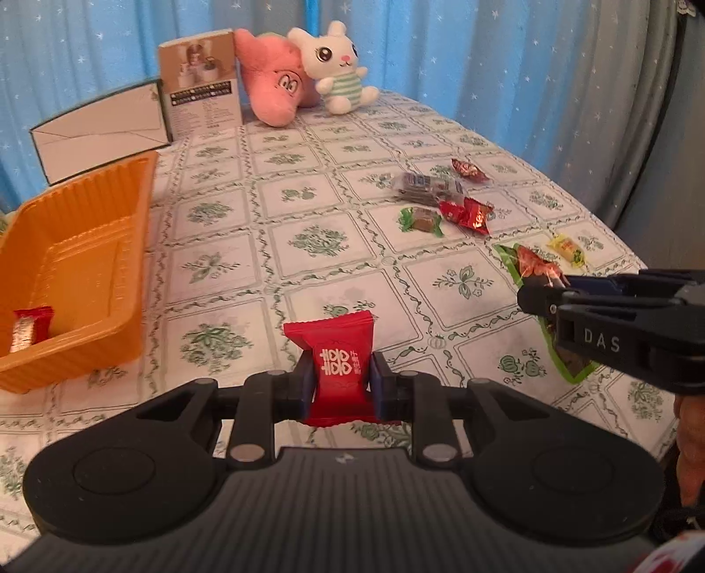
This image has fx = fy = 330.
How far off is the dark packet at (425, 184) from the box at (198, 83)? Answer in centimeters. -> Approx. 42.4 cm.
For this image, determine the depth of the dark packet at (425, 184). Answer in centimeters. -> Approx. 33.8 cm.
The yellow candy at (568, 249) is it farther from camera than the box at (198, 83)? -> No.
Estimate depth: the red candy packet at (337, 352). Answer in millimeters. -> Approx. 145 mm.
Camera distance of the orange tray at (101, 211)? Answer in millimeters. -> Approx. 313 mm.
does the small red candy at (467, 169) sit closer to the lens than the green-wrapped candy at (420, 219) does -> No.
